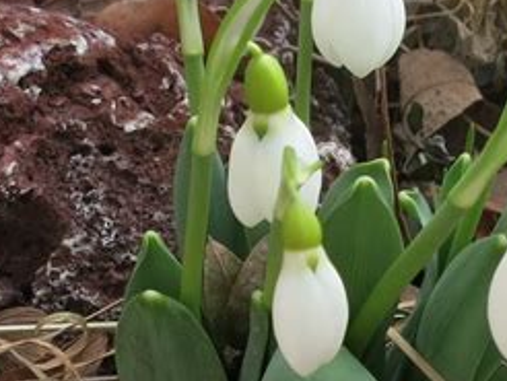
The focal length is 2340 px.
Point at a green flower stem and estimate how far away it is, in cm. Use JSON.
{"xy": [196, 223], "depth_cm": 38.4}
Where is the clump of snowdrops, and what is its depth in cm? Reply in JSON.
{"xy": [396, 241], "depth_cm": 40.0}
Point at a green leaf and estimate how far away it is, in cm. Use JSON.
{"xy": [450, 353], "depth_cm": 39.8}
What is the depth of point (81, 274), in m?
0.452
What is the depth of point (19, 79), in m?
0.457
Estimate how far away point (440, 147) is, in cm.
51.7
